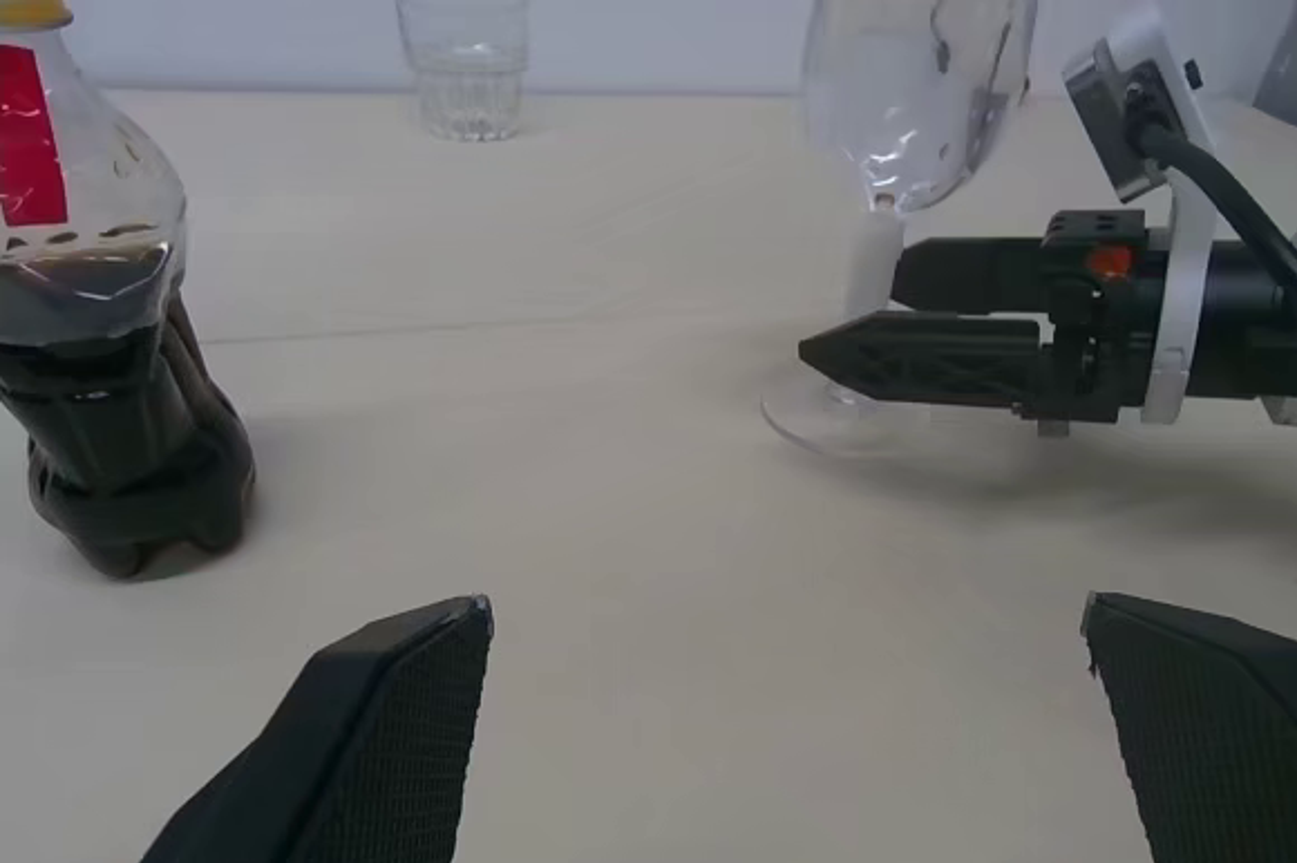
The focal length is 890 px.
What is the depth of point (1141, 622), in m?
0.091
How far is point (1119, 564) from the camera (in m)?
0.291
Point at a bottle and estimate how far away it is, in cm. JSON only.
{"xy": [141, 459], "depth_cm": 23.0}
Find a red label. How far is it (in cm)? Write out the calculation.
Position in the image: (23, 195)
Endpoints: (34, 57), (34, 224)
Size in the image = 224 - 57 = 167 px
Real size ~ 3.5 cm
Distance from the camera = focal length * real size / size in the image = 890 * 3.5 / 167 = 18.7 cm
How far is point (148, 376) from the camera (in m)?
0.221
